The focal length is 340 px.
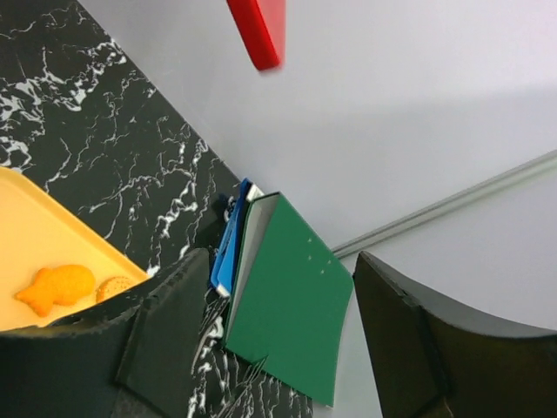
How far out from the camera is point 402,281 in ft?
0.344

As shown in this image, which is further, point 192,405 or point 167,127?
point 167,127

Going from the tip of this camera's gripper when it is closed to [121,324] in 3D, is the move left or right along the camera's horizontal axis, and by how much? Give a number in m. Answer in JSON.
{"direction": "left", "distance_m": 0.033}

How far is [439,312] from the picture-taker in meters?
0.080

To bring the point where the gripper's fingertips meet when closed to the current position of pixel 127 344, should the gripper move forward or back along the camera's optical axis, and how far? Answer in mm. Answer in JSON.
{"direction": "back", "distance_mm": 73}

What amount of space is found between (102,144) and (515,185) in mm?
782

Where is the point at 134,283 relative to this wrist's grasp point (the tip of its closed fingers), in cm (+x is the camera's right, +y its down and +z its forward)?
(-16.1, 5.9, 22.5)

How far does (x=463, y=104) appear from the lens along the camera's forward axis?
2.068 ft

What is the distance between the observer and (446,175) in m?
0.734

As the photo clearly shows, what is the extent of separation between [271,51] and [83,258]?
288 mm

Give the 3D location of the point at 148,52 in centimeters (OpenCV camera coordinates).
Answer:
(-22.9, -27.4, 58.0)

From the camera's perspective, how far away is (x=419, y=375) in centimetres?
7.9

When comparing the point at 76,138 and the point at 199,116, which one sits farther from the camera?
the point at 199,116

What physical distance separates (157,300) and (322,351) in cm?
61.6

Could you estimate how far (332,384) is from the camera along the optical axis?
659 millimetres

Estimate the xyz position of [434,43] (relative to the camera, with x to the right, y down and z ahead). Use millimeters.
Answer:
(254, -282, 561)

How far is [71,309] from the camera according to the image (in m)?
0.307

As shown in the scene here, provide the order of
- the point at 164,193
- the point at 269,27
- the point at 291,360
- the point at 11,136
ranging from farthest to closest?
the point at 291,360 → the point at 164,193 → the point at 11,136 → the point at 269,27

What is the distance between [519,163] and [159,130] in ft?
2.369

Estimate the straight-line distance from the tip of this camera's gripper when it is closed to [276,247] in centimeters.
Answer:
43.5

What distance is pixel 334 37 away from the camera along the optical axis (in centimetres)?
56.0

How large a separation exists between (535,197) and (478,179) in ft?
0.363

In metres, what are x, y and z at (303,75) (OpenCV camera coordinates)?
(0.038, -0.242, 0.600)

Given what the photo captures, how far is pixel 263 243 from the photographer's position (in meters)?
0.557

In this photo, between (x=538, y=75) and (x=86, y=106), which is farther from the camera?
(x=538, y=75)

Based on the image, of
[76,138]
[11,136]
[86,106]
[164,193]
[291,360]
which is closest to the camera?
[11,136]

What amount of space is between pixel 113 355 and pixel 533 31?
28.80 inches
